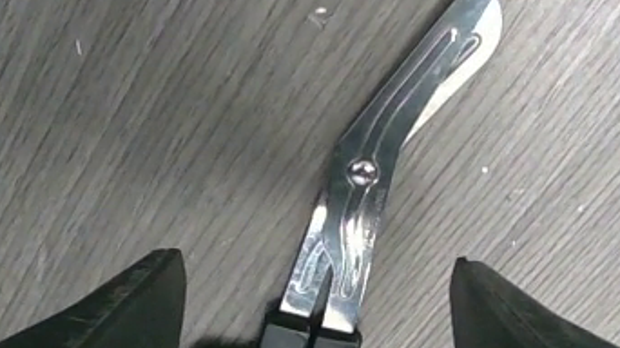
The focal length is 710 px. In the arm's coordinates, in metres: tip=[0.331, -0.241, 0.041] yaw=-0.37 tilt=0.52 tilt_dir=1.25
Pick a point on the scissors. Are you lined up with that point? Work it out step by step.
Scissors: pixel (310, 338)
Spot straight below the gripper: (318, 220)
Gap right in the picture ≈ -0.002 m
Gap up in the picture ≈ -0.034 m
Picture right, in the arm's axes = (cos(yaw), sin(yaw)) = (cos(-0.37), sin(-0.37)) = (0.932, -0.362)
Picture up, in the arm's axes = (-sin(yaw), cos(yaw)) = (0.362, 0.932)
Move = gap right × picture right + gap up × picture up = -0.002 × (0.932, -0.362) + (-0.034) × (0.362, 0.932) = (-0.014, -0.031) m
Goal = tip + move = (0.331, -0.241) + (-0.014, -0.031) = (0.317, -0.272) m
Distance to move = √((-0.014)² + (-0.031)²) = 0.034 m
Lined up (within 0.02 m)? 0.034 ≥ 0.02, so no
